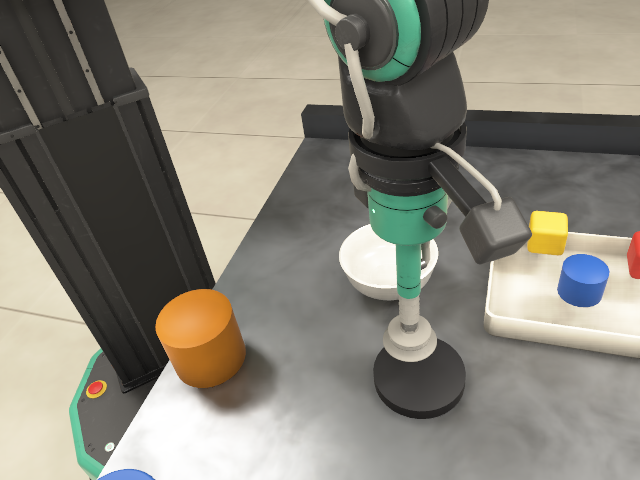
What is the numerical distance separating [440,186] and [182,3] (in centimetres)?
459.3

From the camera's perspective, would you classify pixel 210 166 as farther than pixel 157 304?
Yes

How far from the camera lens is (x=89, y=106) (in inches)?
34.55

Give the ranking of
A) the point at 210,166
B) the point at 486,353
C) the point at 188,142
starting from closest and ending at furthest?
the point at 486,353 → the point at 210,166 → the point at 188,142

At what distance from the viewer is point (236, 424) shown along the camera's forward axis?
1.547 ft

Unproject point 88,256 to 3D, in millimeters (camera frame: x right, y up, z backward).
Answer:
(-437, -31, -1020)

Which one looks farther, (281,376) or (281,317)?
(281,317)

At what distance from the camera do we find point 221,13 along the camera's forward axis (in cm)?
401.6

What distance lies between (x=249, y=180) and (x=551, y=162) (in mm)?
1708

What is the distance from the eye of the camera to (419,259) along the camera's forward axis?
15.22 inches

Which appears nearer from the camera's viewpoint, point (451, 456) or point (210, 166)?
point (451, 456)

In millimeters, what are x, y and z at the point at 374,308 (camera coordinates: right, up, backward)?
(56, -70, -551)

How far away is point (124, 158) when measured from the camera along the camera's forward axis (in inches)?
37.29

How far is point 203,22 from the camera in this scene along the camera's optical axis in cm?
391.3

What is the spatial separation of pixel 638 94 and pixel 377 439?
254.4cm

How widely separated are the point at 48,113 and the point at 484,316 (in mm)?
732

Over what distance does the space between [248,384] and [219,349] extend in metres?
0.048

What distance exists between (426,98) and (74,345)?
170.0 centimetres

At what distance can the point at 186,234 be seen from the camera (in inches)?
43.36

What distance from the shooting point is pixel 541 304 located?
0.525 m

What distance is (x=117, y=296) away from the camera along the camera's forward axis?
110.0 centimetres

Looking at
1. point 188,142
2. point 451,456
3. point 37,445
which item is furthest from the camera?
point 188,142

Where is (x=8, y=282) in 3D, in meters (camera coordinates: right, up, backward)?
(-1.144, -0.156, -1.986)
